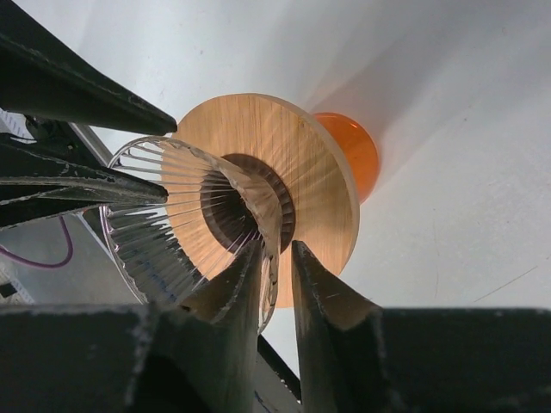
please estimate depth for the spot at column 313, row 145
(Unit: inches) I'd estimate 6.0 inches.
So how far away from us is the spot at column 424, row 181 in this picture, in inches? Its depth is about 10.6 inches.
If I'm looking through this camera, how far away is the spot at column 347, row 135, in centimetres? Roughly 26.7 centimetres.
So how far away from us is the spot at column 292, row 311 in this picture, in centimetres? Close to 38.0 centimetres.
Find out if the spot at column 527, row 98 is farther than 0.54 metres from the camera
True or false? False.
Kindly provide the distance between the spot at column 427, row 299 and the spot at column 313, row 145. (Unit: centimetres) ~21.8 centimetres
